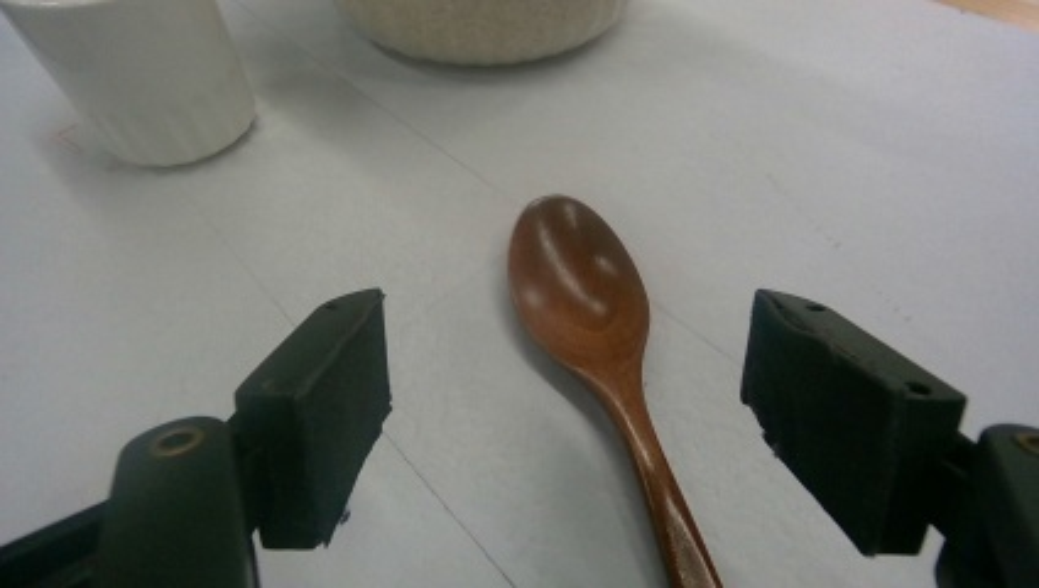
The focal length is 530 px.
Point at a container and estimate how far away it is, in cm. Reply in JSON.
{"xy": [479, 25], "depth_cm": 23.1}
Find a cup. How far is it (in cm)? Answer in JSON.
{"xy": [136, 74], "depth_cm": 18.5}
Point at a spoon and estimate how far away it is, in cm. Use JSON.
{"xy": [589, 295], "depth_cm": 16.6}
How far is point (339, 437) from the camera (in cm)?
7.5
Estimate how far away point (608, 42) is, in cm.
28.3
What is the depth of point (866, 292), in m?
0.185
